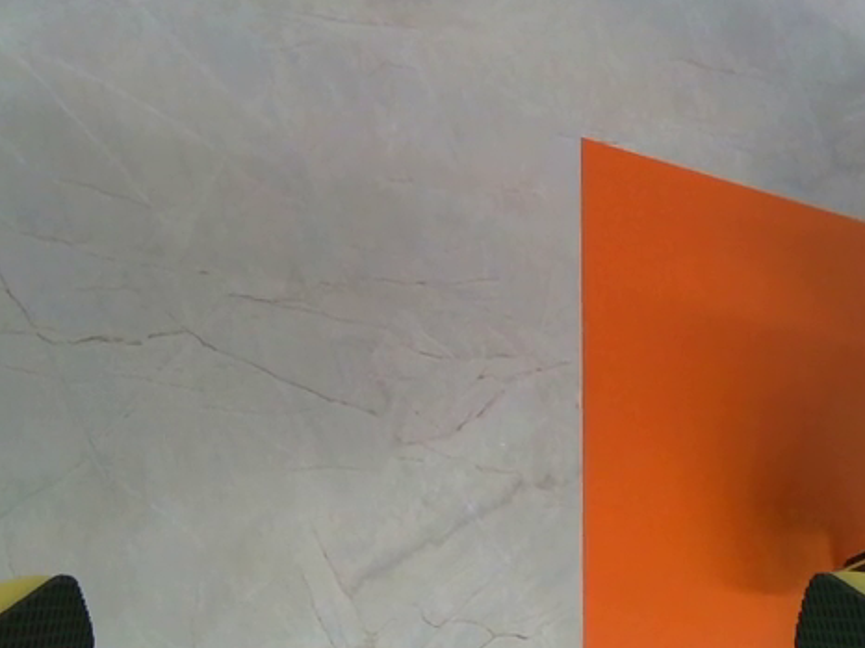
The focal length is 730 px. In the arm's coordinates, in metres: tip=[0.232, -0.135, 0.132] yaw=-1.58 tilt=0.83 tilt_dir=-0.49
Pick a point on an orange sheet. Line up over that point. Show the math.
Orange sheet: at (756, 440)
Spot straight below the gripper: (240, 568)
Gap right in the image ~ 0.196 m
Gap up in the image ~ 0.042 m
Image right, in the arm's axes = (cos(yaw), sin(yaw)) = (cos(-1.58), sin(-1.58)) = (-0.009, -1.000)
Image up, in the arm's axes = (-sin(yaw), cos(yaw)) = (1.000, -0.009)
Move = gap right * image right + gap up * image up = 0.196 * (-0.009, -1.000) + 0.042 * (1.000, -0.009) = (0.040, -0.196) m
Goal = tip + move = (0.232, -0.135) + (0.040, -0.196) = (0.272, -0.331) m
Distance to move = sqrt(0.040**2 + (-0.196)**2) = 0.200 m
Lined up already (within 0.02 m)? 0.200 >= 0.02, so no
